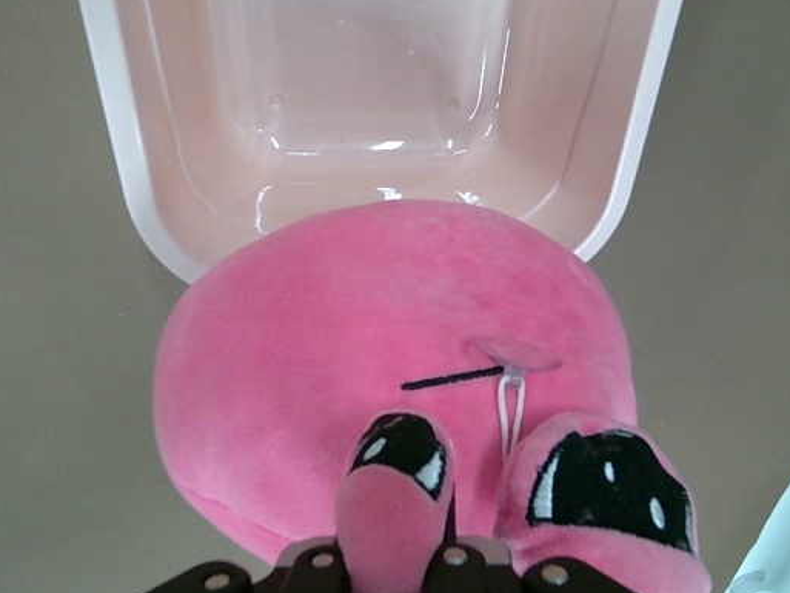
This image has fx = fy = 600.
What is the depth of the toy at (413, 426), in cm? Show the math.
Actual size ≈ 16.0 cm
Endpoints: (162, 454), (635, 403)
Apparent size = √((635 − 162)² + (454 − 403)²) = 476 px
Depth = focal length × actual size / apparent size = 600 × 16.0 / 476 = 20.2 cm
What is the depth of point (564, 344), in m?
0.206
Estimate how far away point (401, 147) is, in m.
0.406
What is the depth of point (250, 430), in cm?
18.9
